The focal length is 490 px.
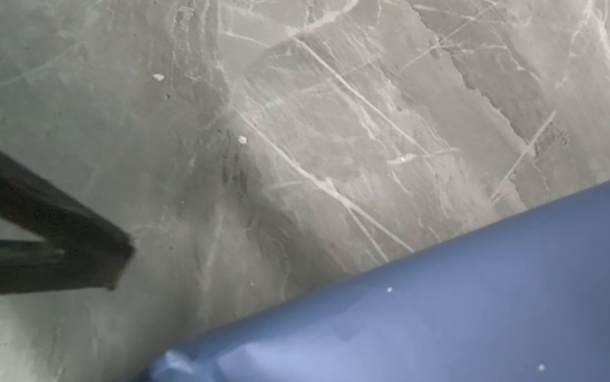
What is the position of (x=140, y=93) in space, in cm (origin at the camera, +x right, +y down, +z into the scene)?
(-5.7, -3.3, 21.3)

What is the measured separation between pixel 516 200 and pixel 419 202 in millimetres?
40

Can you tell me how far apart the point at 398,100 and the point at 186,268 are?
10.1 centimetres

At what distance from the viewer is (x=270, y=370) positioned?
0.093 m

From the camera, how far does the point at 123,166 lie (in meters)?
0.202

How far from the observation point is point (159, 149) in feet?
0.667

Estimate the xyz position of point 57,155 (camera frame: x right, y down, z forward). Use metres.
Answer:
(-0.082, -0.010, 0.205)

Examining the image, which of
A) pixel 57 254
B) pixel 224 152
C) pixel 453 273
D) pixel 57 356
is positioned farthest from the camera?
pixel 224 152

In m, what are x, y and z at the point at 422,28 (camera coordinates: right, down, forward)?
(0.053, -0.066, 0.216)

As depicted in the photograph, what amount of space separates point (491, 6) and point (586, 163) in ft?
0.265

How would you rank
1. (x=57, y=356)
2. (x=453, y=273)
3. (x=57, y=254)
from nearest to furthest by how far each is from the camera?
(x=453, y=273) → (x=57, y=254) → (x=57, y=356)

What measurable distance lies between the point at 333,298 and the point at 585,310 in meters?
0.053

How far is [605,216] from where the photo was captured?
0.100 metres

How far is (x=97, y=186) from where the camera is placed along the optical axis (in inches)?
7.86

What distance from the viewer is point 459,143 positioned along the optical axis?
19.5 centimetres

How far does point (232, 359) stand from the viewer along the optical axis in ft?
0.311

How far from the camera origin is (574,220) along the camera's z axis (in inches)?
3.94

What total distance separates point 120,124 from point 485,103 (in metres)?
0.141

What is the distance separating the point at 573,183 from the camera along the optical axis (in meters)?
0.184

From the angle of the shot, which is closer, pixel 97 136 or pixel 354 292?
pixel 354 292

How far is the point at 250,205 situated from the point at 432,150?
0.073m

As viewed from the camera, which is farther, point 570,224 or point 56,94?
point 56,94
